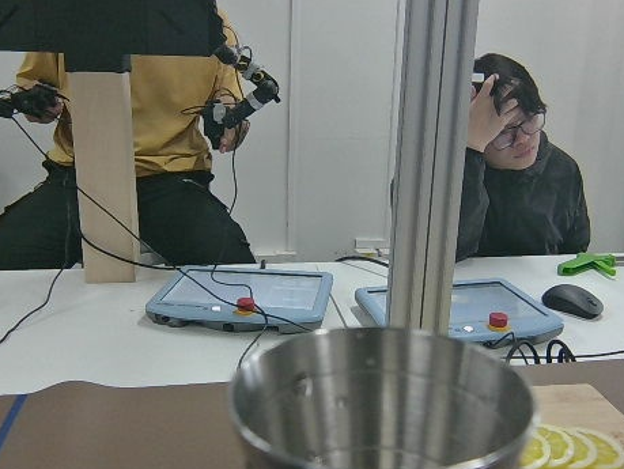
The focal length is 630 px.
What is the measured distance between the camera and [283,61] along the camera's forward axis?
7.932 feet

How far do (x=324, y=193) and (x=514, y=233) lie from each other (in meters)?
1.16

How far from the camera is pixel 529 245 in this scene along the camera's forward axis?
1.55 metres

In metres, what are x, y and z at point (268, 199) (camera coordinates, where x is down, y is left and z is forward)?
(-0.143, 0.175, 2.554)

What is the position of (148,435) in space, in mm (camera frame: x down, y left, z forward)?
(179, 145, 562)

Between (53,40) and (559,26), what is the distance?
2173mm

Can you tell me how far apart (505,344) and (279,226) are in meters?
1.71

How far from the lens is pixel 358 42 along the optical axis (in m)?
2.46

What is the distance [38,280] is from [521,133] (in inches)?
40.52

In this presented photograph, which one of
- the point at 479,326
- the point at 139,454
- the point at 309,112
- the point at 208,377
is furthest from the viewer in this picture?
the point at 309,112

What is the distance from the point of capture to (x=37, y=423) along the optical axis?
0.58 meters

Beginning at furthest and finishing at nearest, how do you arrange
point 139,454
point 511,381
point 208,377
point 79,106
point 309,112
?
point 309,112
point 79,106
point 208,377
point 139,454
point 511,381

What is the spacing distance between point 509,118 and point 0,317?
1.00 meters

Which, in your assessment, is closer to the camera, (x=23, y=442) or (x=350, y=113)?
(x=23, y=442)

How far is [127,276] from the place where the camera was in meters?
1.22

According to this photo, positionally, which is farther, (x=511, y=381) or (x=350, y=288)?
(x=350, y=288)

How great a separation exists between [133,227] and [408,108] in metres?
0.78

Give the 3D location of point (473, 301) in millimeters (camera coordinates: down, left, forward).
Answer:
(115, -280, 1091)

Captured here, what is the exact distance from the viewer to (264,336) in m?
0.99

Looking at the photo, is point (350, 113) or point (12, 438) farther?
point (350, 113)

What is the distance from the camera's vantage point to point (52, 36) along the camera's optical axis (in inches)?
42.95

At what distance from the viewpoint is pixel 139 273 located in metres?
1.27

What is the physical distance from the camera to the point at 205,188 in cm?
163.7
